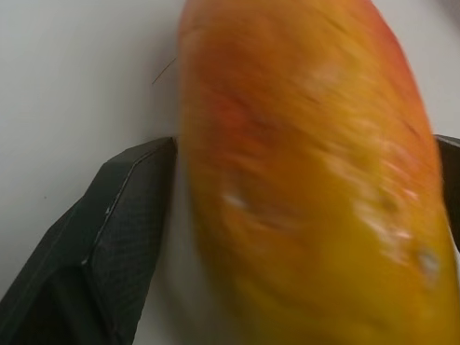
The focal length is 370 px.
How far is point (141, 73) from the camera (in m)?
0.104
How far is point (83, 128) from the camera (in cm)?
9.6
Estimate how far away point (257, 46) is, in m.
0.067
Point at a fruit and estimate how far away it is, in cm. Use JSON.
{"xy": [310, 151], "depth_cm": 6.0}
